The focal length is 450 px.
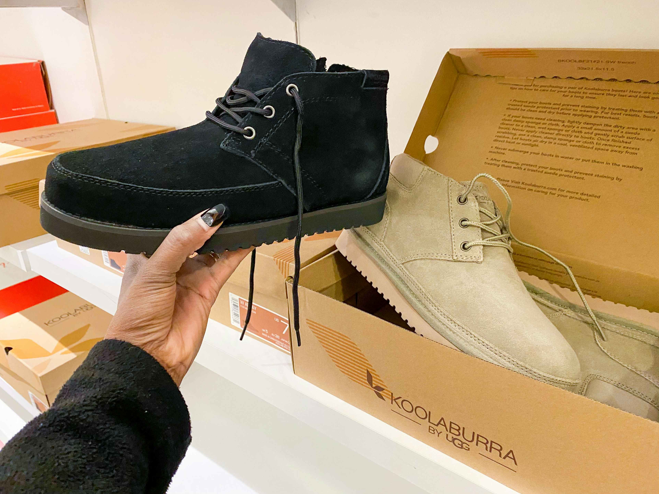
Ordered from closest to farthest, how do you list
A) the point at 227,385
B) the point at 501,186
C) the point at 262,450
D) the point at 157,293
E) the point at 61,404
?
the point at 61,404
the point at 157,293
the point at 501,186
the point at 262,450
the point at 227,385

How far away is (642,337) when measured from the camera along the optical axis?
19.8 inches

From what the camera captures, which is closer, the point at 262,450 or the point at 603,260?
the point at 603,260

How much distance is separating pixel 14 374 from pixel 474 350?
107 cm

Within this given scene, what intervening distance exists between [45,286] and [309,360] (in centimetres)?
100

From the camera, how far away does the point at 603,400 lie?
46 cm

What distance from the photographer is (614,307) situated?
55 centimetres

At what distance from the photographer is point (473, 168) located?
65 centimetres

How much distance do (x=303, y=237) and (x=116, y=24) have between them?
96 centimetres

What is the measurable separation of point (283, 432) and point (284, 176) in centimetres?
64

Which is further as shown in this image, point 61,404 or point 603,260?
point 603,260

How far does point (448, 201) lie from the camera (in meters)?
0.52

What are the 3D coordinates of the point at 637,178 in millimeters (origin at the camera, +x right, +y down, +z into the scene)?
(372, -83, 538)

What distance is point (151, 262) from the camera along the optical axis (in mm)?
411

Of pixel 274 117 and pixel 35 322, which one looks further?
pixel 35 322

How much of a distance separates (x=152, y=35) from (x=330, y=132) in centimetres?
87

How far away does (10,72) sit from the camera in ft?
4.15

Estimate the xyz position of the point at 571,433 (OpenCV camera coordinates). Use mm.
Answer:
(187, 145, 345)

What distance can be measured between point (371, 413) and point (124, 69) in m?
1.17

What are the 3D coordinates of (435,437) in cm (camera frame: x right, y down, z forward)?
(11, 19, 45)

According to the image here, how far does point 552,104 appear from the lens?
594 millimetres

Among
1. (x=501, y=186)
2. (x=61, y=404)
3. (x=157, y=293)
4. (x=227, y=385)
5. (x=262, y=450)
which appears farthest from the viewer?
(x=227, y=385)

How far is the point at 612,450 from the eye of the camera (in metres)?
0.33
